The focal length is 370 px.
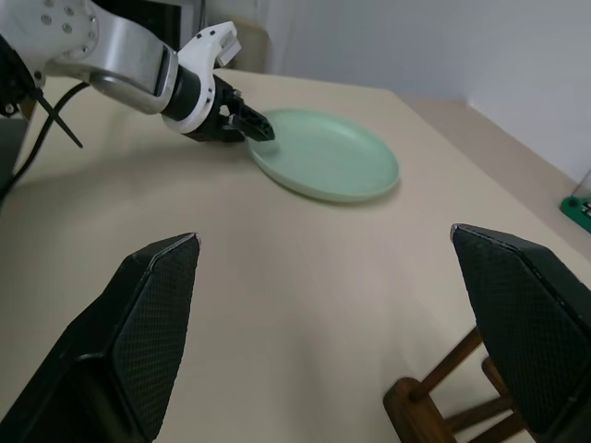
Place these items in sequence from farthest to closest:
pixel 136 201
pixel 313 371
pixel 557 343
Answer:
pixel 136 201
pixel 313 371
pixel 557 343

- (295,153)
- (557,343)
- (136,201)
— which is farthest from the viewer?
(295,153)

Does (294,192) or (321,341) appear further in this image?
(294,192)

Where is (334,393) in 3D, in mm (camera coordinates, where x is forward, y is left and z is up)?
(240, -29, -114)

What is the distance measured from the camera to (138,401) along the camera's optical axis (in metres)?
0.06

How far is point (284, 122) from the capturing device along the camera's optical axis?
524 millimetres

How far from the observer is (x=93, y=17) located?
0.859ft

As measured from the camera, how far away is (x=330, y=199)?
39.7cm

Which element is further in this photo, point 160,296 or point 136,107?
point 136,107

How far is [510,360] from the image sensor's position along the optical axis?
0.247 feet

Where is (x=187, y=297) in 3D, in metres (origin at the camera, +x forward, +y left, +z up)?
(0.092, 0.026, -0.019)

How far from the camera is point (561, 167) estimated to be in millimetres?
647

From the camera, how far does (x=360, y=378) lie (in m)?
0.25

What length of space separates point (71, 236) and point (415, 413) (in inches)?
11.29

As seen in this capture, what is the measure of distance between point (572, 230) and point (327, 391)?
45.0 centimetres

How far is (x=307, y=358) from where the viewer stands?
254 mm

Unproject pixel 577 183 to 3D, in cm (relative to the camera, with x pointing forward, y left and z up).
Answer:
(61.8, -49.4, 6.5)

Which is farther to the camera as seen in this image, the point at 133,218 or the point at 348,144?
the point at 348,144

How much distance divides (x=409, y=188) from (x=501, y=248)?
0.41m

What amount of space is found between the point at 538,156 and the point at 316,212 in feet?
1.76

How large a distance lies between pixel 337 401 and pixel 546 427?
0.620 feet

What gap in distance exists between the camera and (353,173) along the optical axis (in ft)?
1.51
